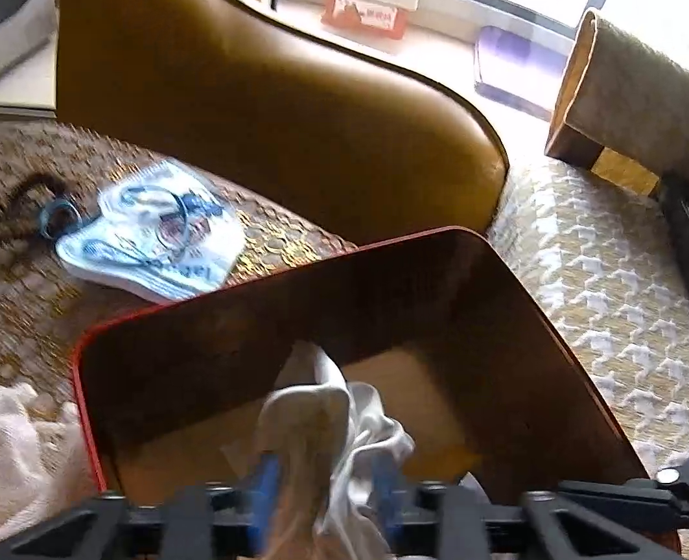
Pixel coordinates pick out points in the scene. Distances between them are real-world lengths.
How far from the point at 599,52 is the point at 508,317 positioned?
391 millimetres

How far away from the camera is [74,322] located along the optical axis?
21.5 centimetres

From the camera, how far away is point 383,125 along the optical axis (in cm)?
50.9

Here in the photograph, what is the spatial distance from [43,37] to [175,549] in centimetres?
200.1

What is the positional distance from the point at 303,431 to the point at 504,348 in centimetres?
10.6

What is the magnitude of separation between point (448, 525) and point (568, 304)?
33.0 centimetres

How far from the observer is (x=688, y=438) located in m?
0.294

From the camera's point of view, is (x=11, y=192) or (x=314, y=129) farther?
(x=314, y=129)

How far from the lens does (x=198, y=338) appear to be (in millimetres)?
173

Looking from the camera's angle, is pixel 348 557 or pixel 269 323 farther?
pixel 269 323

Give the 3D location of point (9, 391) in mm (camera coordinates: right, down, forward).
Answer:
(-145, 44, 169)

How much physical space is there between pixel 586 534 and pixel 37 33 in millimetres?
2016

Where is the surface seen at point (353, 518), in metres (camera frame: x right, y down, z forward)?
(0.003, 0.076, 0.143)

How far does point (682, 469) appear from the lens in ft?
0.399

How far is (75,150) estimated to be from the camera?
0.980ft

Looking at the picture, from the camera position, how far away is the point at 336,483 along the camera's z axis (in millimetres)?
148

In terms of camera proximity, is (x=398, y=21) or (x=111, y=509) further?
(x=398, y=21)

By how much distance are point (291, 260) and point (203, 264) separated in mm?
48

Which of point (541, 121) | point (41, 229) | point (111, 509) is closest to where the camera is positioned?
point (111, 509)

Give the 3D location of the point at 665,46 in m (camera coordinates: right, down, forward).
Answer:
(1.508, -1.161, 1.725)

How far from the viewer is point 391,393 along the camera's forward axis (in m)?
0.237

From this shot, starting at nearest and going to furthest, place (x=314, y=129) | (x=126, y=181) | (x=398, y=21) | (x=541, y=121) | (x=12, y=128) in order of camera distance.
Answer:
(x=126, y=181) → (x=12, y=128) → (x=314, y=129) → (x=541, y=121) → (x=398, y=21)

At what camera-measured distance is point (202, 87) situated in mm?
513
